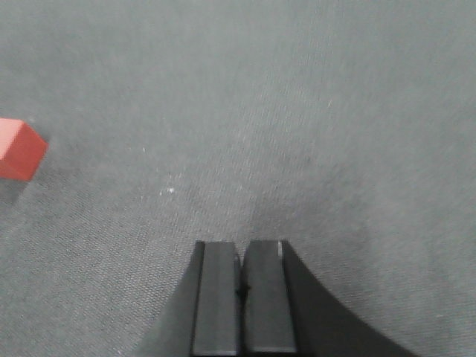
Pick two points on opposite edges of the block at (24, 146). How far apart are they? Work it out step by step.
Real span ≈ 4.6 cm
Edge pixels: (24, 121), (24, 181)
Span in pixels = 181 − 121 = 60 px
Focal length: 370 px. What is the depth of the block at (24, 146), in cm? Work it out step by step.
Distance from the camera = focal length × real span ÷ span in pixels = 370 × 4.6 ÷ 60 = 28.4 cm
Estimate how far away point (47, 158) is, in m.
0.299
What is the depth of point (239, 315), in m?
0.081
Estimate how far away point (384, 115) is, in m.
0.288
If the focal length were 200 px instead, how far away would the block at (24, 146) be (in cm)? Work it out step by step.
Distance from the camera = focal length × real span ÷ span in pixels = 200 × 4.6 ÷ 60 = 15.3 cm
